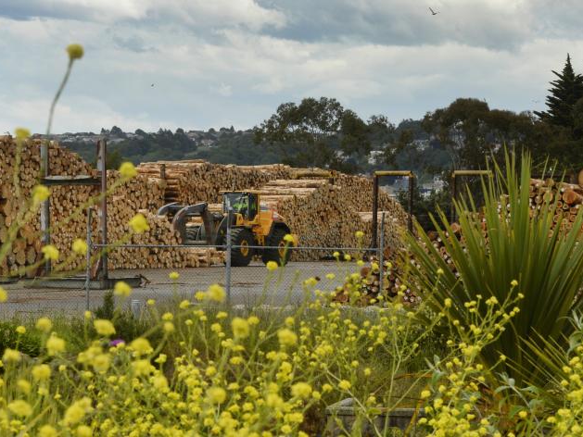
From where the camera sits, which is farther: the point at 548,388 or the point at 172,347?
the point at 172,347

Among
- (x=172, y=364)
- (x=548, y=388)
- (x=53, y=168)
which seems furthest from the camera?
(x=53, y=168)

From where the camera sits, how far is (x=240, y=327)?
421cm

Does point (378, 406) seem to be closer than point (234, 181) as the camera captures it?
Yes

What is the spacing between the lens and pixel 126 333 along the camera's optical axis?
1691 cm

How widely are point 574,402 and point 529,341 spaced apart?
4.41m

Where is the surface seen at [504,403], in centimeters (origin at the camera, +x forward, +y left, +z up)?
(1164, -115, -100)

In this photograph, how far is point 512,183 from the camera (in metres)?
13.3

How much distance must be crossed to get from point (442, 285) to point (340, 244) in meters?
52.4

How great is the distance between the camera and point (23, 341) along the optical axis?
15990 mm

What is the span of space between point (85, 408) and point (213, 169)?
203 feet

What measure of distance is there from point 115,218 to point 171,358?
3233 centimetres

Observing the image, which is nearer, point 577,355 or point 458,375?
point 458,375

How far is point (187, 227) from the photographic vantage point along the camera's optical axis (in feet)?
169

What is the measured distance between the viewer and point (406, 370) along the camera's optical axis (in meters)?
14.9

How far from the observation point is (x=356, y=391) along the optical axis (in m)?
13.4

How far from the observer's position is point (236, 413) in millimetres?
8584

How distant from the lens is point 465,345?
10004 mm

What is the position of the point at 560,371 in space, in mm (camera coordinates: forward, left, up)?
(11208, -1398, -798)

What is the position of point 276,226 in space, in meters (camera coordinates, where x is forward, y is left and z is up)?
(53.16, 0.37, -0.19)

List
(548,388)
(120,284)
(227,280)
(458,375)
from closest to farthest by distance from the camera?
(120,284) < (458,375) < (548,388) < (227,280)

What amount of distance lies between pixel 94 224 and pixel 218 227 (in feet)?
9.68

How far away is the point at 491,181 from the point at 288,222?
46468mm
